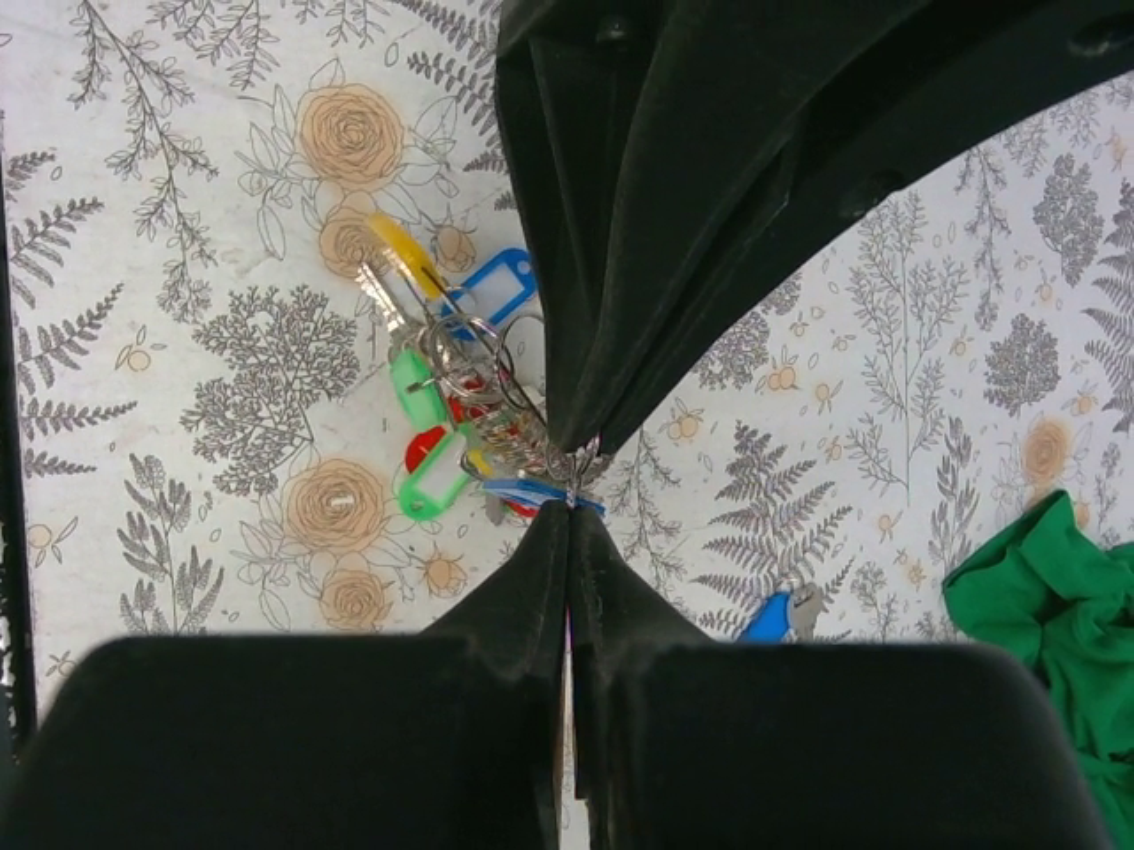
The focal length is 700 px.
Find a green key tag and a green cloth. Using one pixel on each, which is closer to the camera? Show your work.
Green key tag: at (434, 486), depth ≈ 29.3 cm
Green cloth: at (1040, 594), depth ≈ 42.2 cm
Compare the depths: 29.3 < 42.2
Closer to the camera: green key tag
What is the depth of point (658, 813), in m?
0.030
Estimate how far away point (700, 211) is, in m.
0.095
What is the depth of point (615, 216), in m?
0.097
